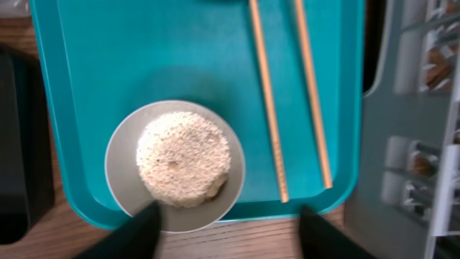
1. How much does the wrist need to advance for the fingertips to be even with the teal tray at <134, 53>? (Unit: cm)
16.7 centimeters
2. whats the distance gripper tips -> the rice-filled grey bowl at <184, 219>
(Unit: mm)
144 millimeters
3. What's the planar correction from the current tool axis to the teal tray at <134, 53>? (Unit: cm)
left: 9.4 centimeters / up: 3.9 centimeters
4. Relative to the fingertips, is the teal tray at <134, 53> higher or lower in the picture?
higher
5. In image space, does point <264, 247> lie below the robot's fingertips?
yes
